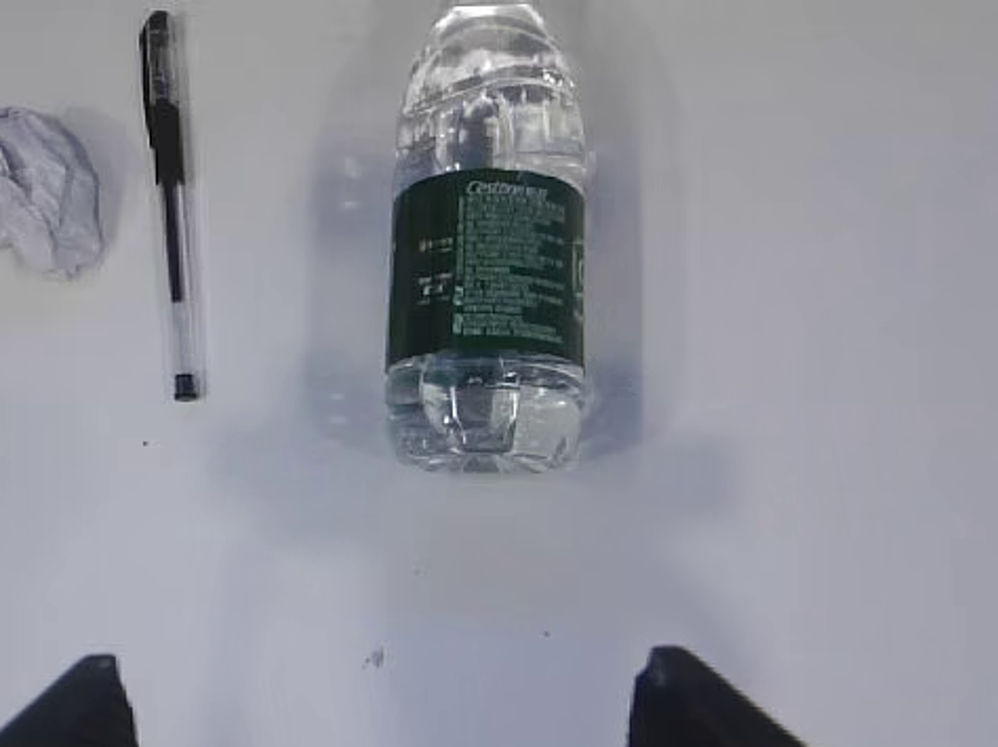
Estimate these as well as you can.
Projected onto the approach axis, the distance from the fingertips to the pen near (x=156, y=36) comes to 0.323 metres.
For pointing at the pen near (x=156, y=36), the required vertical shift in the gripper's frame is up.
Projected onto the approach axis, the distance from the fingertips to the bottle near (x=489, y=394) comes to 0.172 metres.
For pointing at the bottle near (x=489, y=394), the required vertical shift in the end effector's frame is down.
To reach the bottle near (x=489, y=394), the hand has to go right.
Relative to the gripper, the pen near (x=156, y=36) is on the left.
